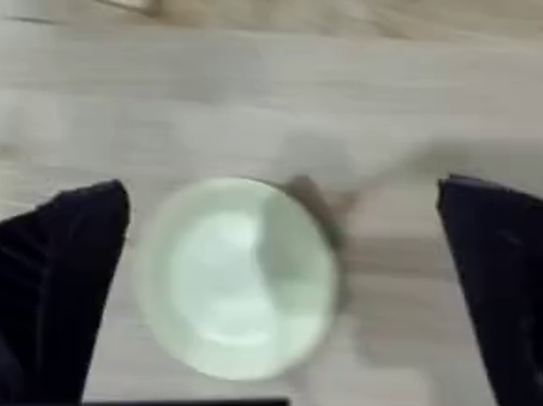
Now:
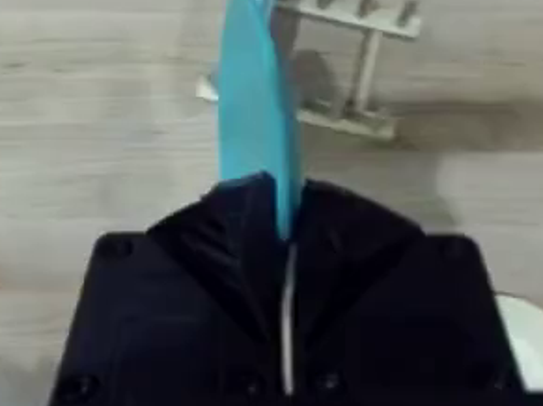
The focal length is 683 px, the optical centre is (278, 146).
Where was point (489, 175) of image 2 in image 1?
[249, 55]
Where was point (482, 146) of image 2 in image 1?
[245, 24]
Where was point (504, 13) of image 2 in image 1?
out of view
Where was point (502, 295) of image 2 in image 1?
[249, 180]
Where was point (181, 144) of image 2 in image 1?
out of view
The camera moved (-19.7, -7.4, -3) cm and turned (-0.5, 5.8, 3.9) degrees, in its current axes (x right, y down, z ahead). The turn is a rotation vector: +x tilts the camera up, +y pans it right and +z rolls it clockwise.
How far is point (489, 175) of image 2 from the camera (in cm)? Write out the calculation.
Same point in image 1: (249, 55)
Lens distortion: small
Without the rotation = (249, 55) rotated by (0.5, -5.8, -3.9) degrees = (173, 53)
Disparity in x = 173 − 489 = -316 px
Pixels from centre = 173 − 278 = -105 px
Depth = (focal length × move right − pixels from centre × move ahead) ÷ disparity = (683 × (-19.7) − (-105) × (-3)) ÷ (-316) = (-13455.1 − 315) ÷ (-316) = -13770.1 ÷ (-316) = 43.6 cm
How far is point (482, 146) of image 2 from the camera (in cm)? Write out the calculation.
Same point in image 1: (245, 24)
Lens distortion: small
Without the rotation = (245, 24) rotated by (0.5, -5.8, -3.9) degrees = (166, 21)
Disparity in x = 166 − 482 = -316 px
Pixels from centre = 166 − 278 = -112 px
Depth = (focal length × move right − pixels from centre × move ahead) ÷ disparity = (683 × (-19.7) − (-112) × (-3)) ÷ (-316) = (-13455.1 − 336) ÷ (-316) = -13791.1 ÷ (-316) = 43.6 cm
